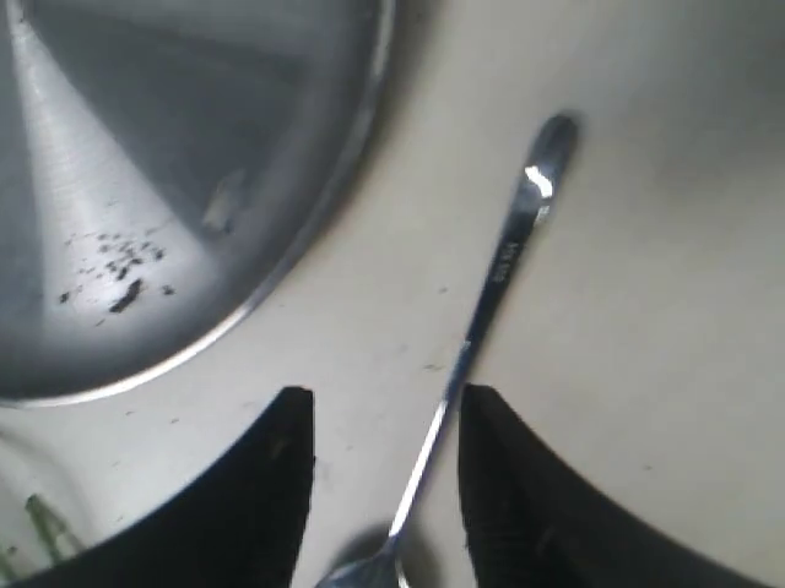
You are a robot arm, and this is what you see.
Where is the spoon at column 380, row 570 vertically relative to where my hand is pointing, in the wrist camera image? Answer in a sentence.
The spoon at column 380, row 570 is 93 millimeters down.
How much more must the gripper move forward for its fingers to be level with the spoon at column 380, row 570? Tell me briefly.
54 millimeters ahead.
How far do the fingertips need to slide left or right to match up with the spoon at column 380, row 570? Tell me briefly.
Best guess: 2 millimeters left.
